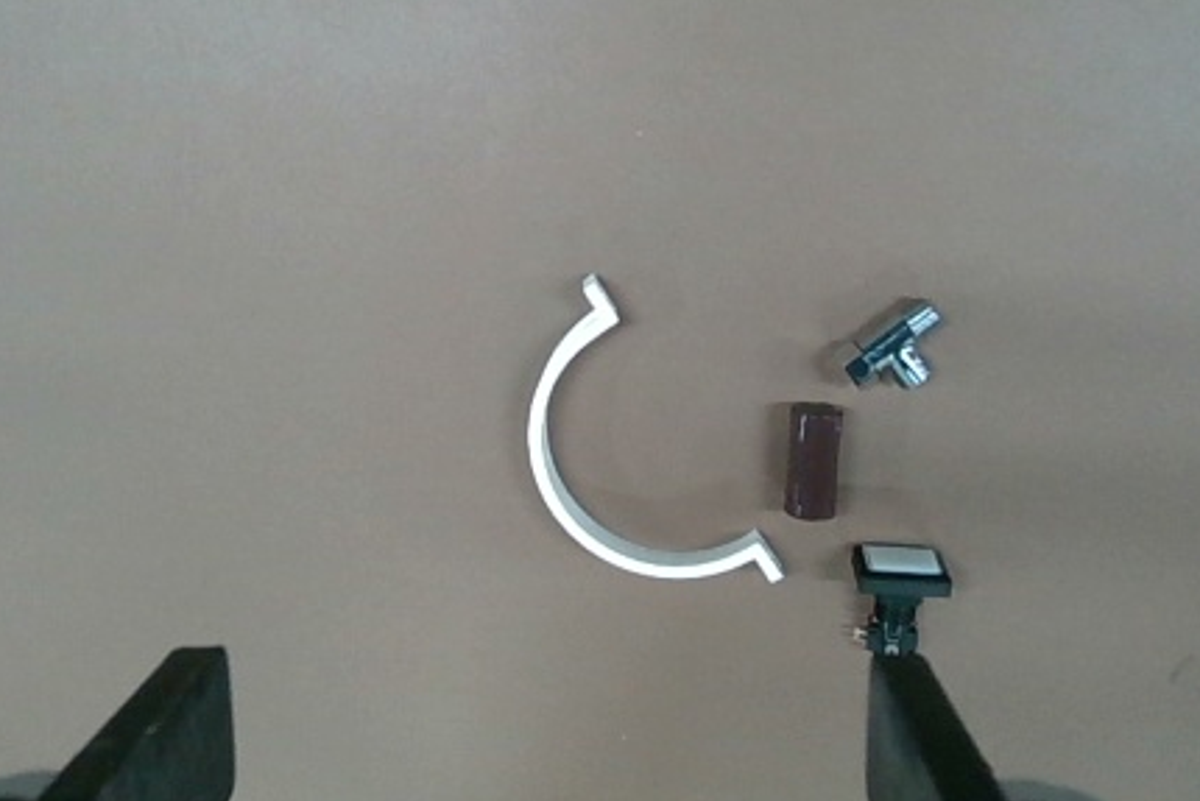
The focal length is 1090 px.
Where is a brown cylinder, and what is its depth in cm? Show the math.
Pixel: (816, 425)
Opposite edges: (808, 520), (817, 403)
Size in the image = √((817 − 808)² + (520 − 403)²) = 117 px
Physical size ≈ 6.5 cm
Distance from the camera = focal length × physical size ÷ size in the image = 1090 × 6.5 ÷ 117 = 60.6 cm
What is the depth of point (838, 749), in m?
0.65
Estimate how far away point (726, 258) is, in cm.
60.4
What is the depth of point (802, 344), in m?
0.61
